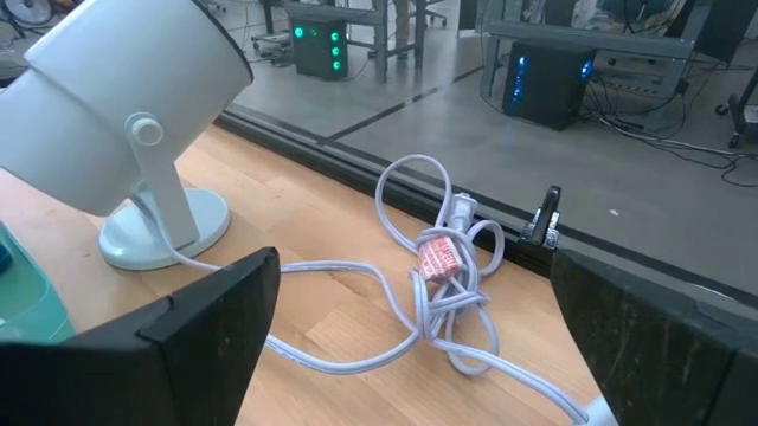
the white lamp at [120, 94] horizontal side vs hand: Left.
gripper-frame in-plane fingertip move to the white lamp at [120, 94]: Left by 17 cm, up by 4 cm.
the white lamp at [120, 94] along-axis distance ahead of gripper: 15 cm.
